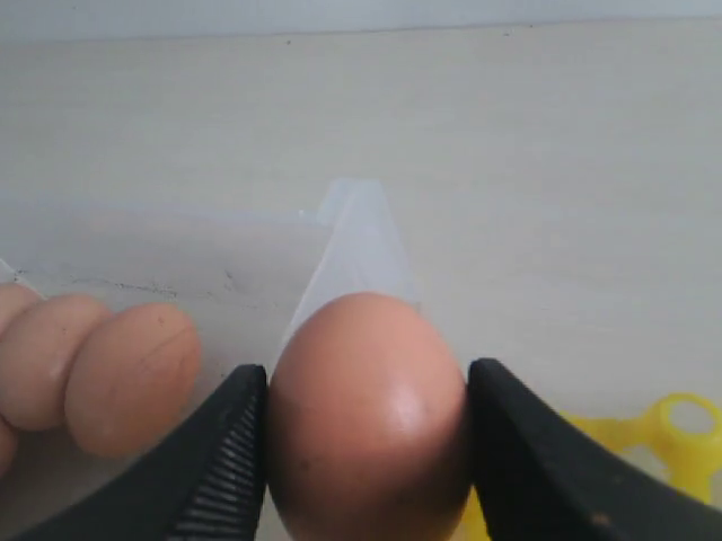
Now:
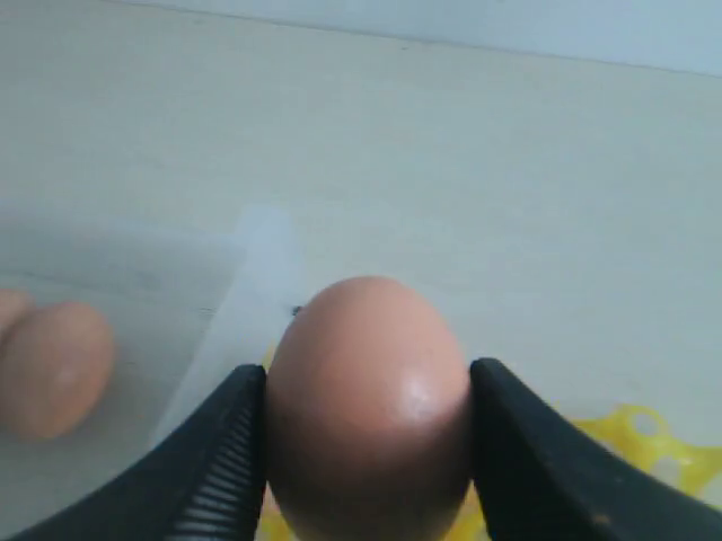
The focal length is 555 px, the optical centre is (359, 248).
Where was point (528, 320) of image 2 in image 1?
[696, 324]
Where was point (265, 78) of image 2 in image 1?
[357, 88]
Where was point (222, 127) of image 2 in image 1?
[312, 139]
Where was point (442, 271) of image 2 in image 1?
[571, 269]
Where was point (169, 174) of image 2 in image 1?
[258, 188]
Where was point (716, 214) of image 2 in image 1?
out of view
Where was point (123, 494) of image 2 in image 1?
on the gripper
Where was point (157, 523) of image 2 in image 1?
on the gripper
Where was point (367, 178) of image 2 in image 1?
[470, 174]
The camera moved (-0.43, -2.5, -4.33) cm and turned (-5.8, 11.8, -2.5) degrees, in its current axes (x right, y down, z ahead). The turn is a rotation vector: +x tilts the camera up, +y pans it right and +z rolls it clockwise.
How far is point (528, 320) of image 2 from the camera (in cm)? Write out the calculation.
Same point in image 1: (696, 324)
Lens distortion: small
Corrected for the turn = (696, 324) rotated by (5.8, -11.8, 2.5) degrees = (551, 274)
Disparity in y = 274 - 320 = -46 px
Pixels from centre = 274 - 248 = 26 px
Depth = (focal length × move down - pixels from centre × move ahead) / disparity = (555 × (-2.5) - 26 × (-4.33)) / (-46) = (-1387.5 - (-112.58)) / (-46) = -1274.92 / (-46) = 27.7 cm
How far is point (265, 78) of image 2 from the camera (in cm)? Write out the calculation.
Same point in image 1: (357, 88)
Lens distortion: small
Corrected for the turn = (357, 88) rotated by (5.8, -11.8, 2.5) degrees = (247, 18)
Disparity in y = 18 - 78 = -60 px
Pixels from centre = 18 - 248 = -230 px
Depth = (focal length × move down - pixels from centre × move ahead) / disparity = (555 × (-2.5) - (-230) × (-4.33)) / (-60) = (-1387.5 - 995.9) / (-60) = -2383.4 / (-60) = 39.7 cm
